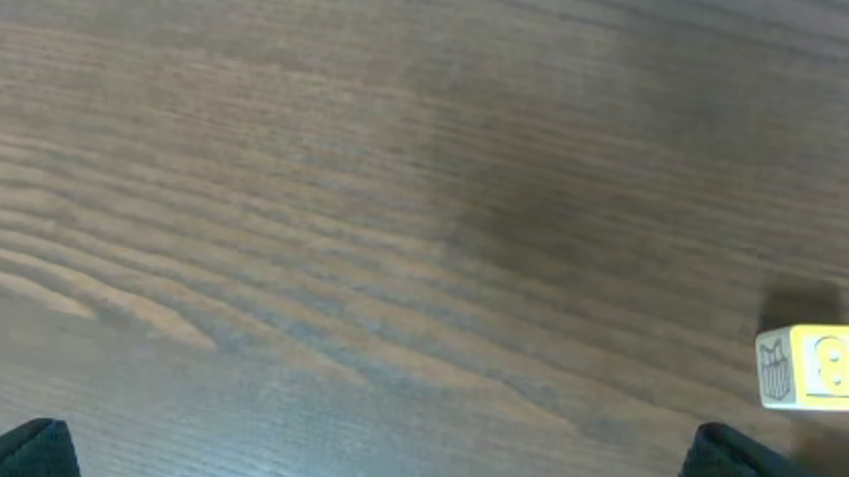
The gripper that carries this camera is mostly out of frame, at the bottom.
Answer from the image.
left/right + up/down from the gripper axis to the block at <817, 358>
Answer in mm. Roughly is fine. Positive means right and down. (164, 78)
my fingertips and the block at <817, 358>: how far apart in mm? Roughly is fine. 220
